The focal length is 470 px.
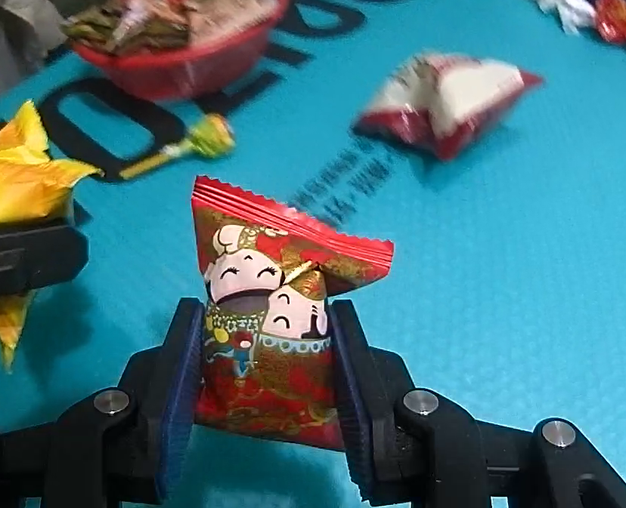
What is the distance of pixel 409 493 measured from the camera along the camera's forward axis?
0.073m

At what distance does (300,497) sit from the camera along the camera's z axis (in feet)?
0.572

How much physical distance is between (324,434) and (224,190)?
6.6cm

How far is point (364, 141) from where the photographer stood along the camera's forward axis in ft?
0.977

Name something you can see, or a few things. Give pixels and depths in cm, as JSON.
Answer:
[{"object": "red packet", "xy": [276, 318], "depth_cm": 9.8}]

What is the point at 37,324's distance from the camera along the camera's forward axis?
0.224 m

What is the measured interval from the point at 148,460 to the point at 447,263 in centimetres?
19.7

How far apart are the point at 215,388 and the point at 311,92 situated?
277 mm

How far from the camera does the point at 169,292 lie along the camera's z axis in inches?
9.32

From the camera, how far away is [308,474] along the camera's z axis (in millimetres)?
180

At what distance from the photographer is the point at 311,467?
0.597 feet

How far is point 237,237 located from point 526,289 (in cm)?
17.6

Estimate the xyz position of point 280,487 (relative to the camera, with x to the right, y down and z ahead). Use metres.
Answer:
(-0.011, 0.098, 0.177)

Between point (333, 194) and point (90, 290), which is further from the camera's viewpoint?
point (333, 194)

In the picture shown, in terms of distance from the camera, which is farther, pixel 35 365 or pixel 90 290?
pixel 90 290

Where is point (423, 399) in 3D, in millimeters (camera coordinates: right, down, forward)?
(20, 27, 82)

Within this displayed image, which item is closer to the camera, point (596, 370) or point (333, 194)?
point (596, 370)

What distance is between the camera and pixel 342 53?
366 millimetres
